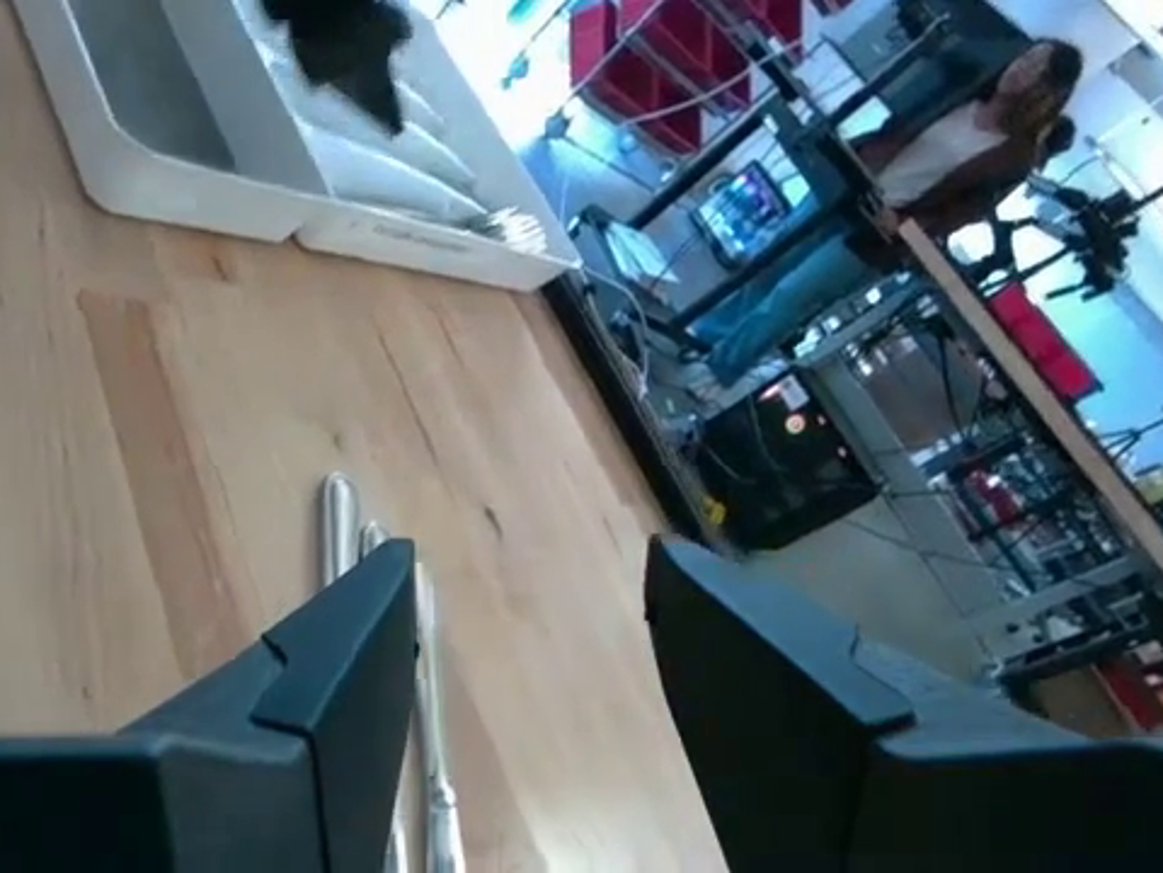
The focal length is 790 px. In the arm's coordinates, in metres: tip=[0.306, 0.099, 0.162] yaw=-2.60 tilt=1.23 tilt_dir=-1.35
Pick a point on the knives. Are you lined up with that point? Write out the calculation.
Knives: at (337, 525)
Spot straight below the gripper: (62, 855)
Error right in the picture ≈ 0.072 m
Error up in the picture ≈ 0.149 m
Picture right, in the arm's axes = (cos(yaw), sin(yaw)) = (cos(-2.60), sin(-2.60)) = (-0.857, -0.516)
Picture up, in the arm's axes = (-sin(yaw), cos(yaw)) = (0.516, -0.857)
Move = error right · picture right + error up · picture up = 0.072 · (-0.857, -0.516) + 0.149 · (0.516, -0.857) = (0.015, -0.165) m
Goal = tip + move = (0.306, 0.099) + (0.015, -0.165) = (0.321, -0.066) m
Distance to move = √(0.015² + (-0.165)²) = 0.166 m
Lined up (within 0.02 m)? 0.166 ≥ 0.02, so no
